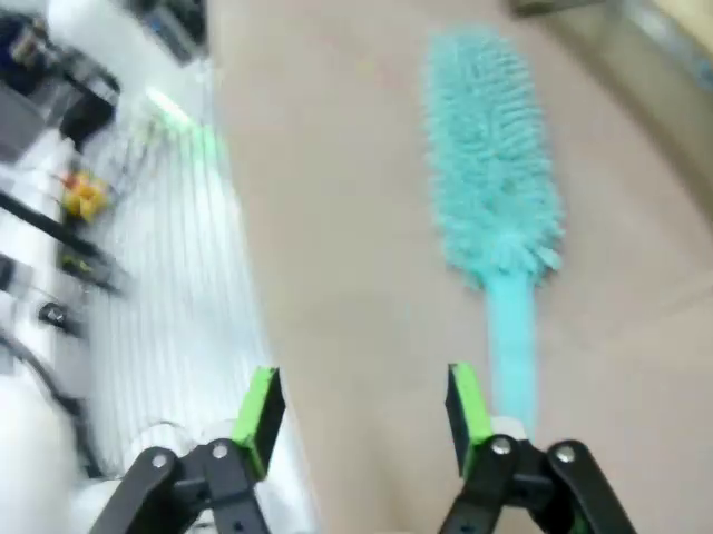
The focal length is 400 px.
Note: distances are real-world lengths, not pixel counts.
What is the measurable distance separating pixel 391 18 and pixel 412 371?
0.469 meters

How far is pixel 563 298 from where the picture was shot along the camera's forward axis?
0.302 meters

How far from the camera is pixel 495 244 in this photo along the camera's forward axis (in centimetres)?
30.9

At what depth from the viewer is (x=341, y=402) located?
13.24 inches

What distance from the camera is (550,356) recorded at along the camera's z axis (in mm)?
290

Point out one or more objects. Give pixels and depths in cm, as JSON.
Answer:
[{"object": "duster handle", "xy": [509, 345], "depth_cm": 30.3}]

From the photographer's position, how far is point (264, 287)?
1.322 feet

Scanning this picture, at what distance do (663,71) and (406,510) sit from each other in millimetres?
540

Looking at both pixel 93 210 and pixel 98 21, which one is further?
pixel 93 210

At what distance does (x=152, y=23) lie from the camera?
71.24 inches

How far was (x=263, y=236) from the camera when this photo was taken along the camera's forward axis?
425mm

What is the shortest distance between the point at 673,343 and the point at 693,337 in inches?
0.85

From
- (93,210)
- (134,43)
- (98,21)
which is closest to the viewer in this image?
(98,21)

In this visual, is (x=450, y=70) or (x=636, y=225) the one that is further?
(x=450, y=70)

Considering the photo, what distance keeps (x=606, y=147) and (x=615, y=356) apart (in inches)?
8.01

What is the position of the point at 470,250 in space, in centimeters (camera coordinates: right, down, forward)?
(9.3, -2.0, 32.0)

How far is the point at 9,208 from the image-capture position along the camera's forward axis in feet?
1.275

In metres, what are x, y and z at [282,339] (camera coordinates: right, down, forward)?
(-0.070, 0.062, 0.376)
